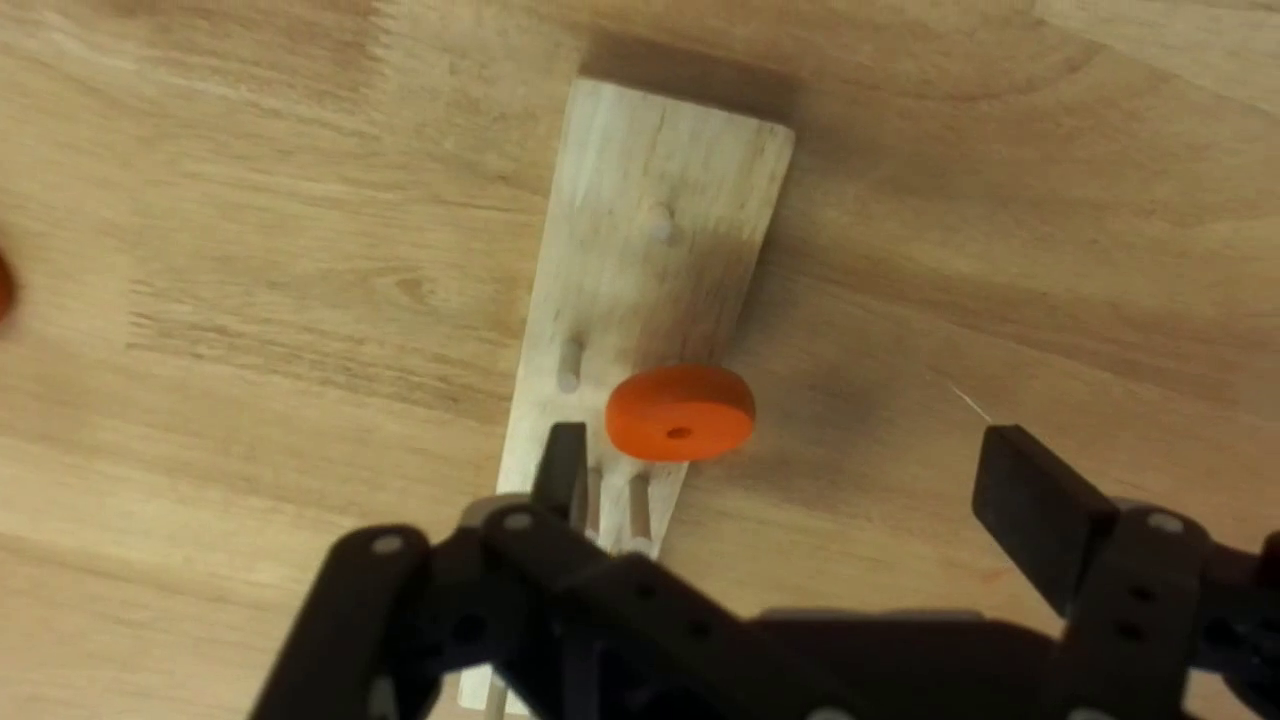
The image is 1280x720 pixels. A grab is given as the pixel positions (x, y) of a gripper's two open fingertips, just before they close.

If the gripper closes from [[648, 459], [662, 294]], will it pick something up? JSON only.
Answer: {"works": true}

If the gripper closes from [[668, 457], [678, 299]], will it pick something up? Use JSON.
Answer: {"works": true}

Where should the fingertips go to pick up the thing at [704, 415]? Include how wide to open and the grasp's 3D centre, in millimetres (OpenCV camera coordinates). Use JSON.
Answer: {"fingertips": [[594, 269], [733, 482]], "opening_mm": 76, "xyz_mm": [7, 6, 195]}

